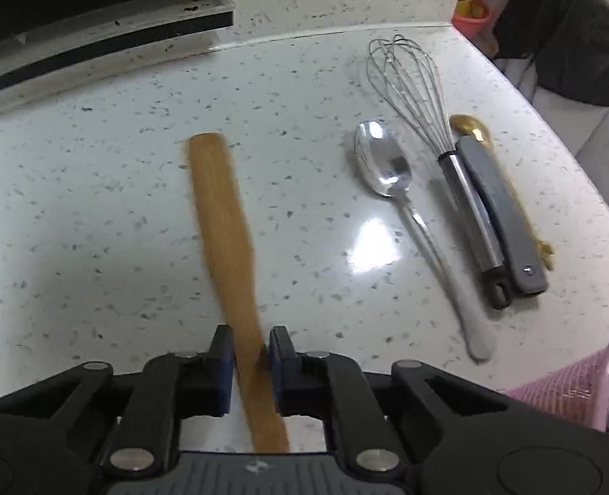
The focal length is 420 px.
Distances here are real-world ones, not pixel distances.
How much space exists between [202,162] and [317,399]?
0.495 feet

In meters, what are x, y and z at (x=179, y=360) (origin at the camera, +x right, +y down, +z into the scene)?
(-0.030, 0.028, 0.097)

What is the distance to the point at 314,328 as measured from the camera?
176 millimetres

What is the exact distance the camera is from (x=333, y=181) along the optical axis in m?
0.217

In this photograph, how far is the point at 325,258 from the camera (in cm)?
19.4

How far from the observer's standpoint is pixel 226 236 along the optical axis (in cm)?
19.1

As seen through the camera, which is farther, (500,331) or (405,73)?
(405,73)

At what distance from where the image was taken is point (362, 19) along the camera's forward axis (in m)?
0.292

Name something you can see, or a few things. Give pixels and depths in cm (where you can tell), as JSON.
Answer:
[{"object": "silver spoon", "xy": [386, 170], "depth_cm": 21.1}, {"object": "wire whisk", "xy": [414, 89]}, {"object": "speckled tabletop", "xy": [59, 212], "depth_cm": 18.9}]

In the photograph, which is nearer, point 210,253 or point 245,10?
point 210,253

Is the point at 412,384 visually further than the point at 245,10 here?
No

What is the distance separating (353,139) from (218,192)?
0.084m

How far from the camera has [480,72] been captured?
29.0 cm

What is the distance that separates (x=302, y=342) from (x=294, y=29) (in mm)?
226

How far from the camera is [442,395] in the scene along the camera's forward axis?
0.287ft

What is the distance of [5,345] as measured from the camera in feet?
0.498

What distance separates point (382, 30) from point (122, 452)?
332 millimetres

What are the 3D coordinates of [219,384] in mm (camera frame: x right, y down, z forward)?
(-20, 33, 96)
